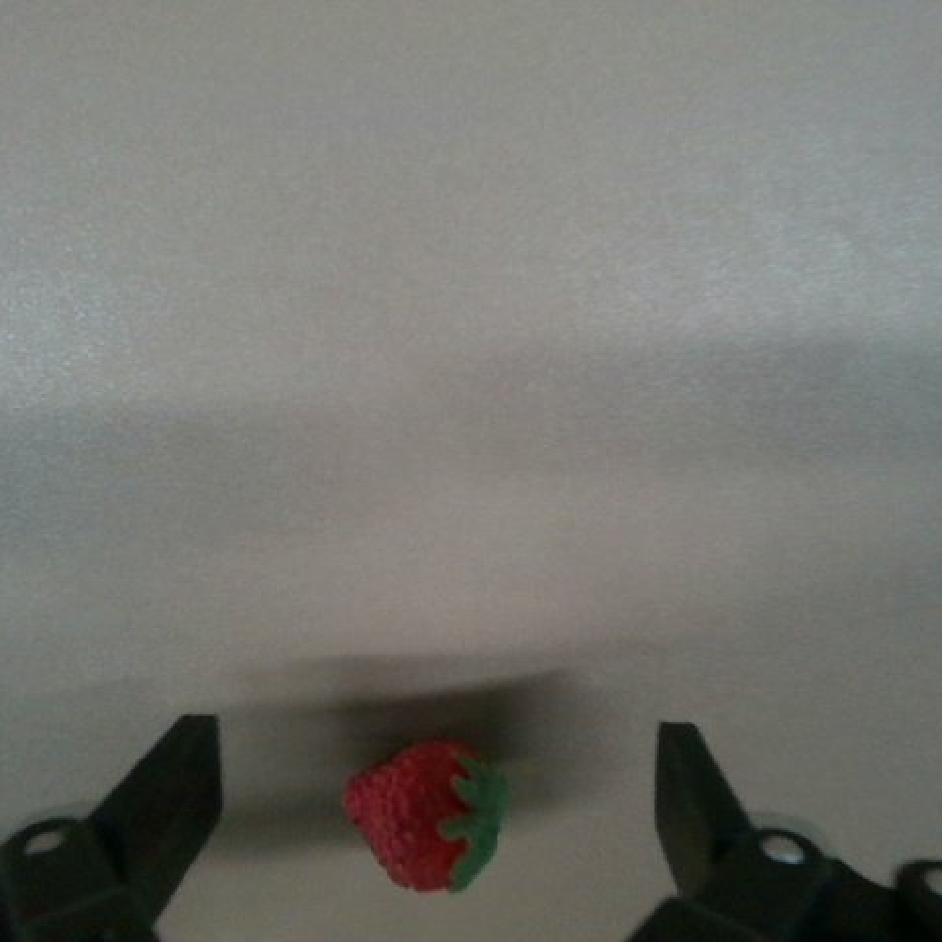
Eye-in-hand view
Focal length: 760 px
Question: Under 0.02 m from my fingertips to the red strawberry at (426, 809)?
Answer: Yep.

